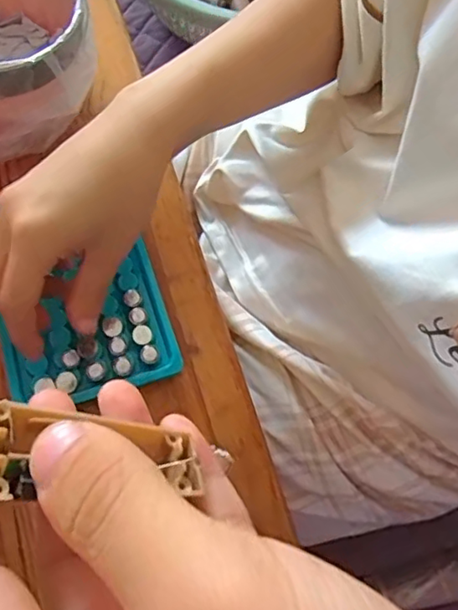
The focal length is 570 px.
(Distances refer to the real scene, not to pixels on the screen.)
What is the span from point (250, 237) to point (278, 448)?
0.432 ft

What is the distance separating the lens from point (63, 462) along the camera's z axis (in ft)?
0.352

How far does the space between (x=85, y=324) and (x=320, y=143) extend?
18.8cm

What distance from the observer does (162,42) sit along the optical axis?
53.7cm

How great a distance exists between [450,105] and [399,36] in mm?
60

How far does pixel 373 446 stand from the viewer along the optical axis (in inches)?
14.44

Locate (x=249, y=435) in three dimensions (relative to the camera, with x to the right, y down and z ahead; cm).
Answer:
(0.7, 6.9, 33.8)

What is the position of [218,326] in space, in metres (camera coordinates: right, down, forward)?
(-0.010, 0.011, 0.355)

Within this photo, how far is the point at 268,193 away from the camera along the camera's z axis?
370 millimetres

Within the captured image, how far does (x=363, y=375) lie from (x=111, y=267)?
16.7cm

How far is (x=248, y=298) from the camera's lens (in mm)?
381

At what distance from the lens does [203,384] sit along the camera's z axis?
34.0 cm

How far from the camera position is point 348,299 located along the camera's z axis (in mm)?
354

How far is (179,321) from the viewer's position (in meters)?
0.352

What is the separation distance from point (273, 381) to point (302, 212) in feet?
0.345

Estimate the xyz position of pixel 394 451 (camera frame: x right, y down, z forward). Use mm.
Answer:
(91, 81, 369)

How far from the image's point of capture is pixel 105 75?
0.399m

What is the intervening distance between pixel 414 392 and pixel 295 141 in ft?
0.542
